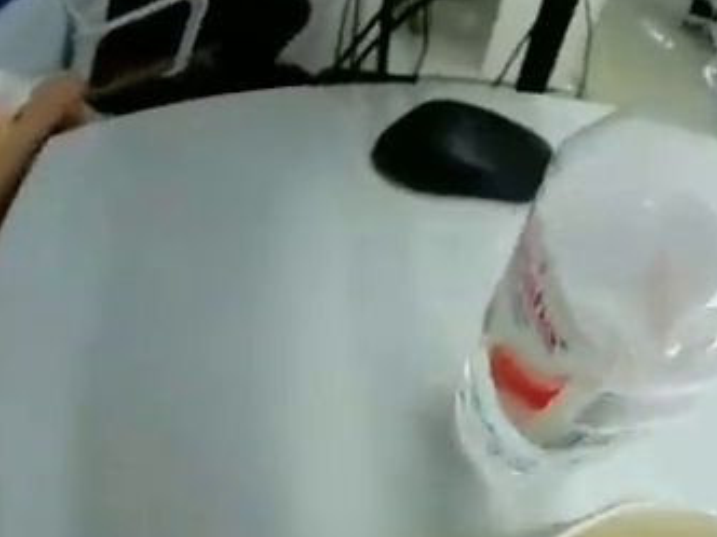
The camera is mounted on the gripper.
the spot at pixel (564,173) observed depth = 3.2 inches
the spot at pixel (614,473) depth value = 6.0 inches
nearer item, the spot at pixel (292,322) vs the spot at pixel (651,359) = the spot at pixel (651,359)
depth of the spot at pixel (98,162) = 11.0 inches
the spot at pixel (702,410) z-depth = 6.6 inches
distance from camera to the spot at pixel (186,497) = 6.1 inches
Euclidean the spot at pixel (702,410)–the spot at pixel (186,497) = 9.4 inches
